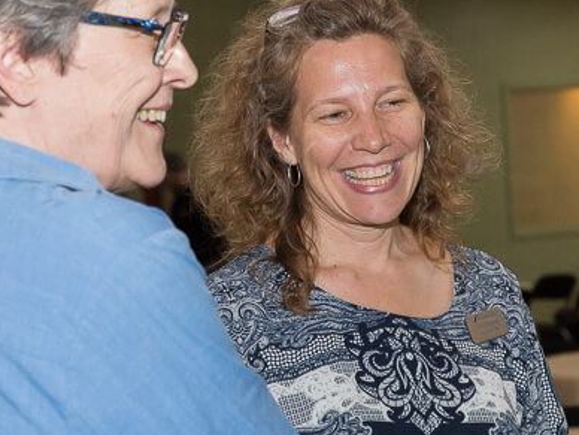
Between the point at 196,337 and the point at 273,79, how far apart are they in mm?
1241

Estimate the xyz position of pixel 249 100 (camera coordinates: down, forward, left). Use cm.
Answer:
(-22, 248, 8)

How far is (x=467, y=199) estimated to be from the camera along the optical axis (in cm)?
257

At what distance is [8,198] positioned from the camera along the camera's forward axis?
1.26 metres

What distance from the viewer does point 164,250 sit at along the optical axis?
4.06 feet

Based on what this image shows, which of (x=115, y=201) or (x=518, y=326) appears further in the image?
(x=518, y=326)

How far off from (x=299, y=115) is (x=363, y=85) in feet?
0.44

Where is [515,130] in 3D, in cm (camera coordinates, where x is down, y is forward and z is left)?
(-101, 1514, -263)

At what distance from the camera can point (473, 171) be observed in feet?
8.55

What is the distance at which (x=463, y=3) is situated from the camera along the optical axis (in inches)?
576

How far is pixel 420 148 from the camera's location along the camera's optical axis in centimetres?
240

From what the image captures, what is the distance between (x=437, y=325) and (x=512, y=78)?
42.9ft

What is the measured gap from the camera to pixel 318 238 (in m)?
2.42

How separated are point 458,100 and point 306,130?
372mm

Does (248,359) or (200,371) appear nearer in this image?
(200,371)

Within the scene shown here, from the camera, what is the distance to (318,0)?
2417mm

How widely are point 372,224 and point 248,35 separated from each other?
477 millimetres

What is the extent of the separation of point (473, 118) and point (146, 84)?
1388mm

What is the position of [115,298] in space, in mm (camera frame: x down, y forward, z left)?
(75, 1207, 163)

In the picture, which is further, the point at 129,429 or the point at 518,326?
the point at 518,326

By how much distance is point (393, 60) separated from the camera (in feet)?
7.81
